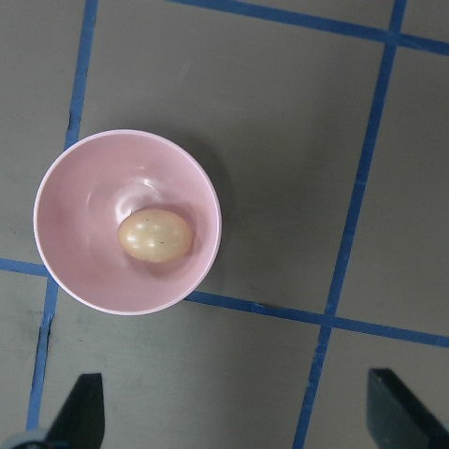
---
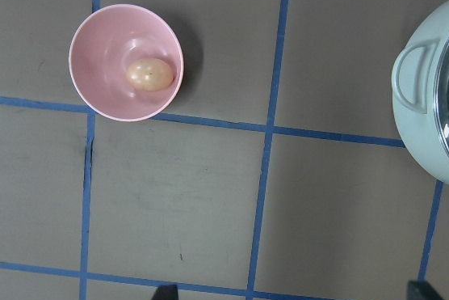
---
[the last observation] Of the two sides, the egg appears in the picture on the left.
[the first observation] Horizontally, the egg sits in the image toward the left.
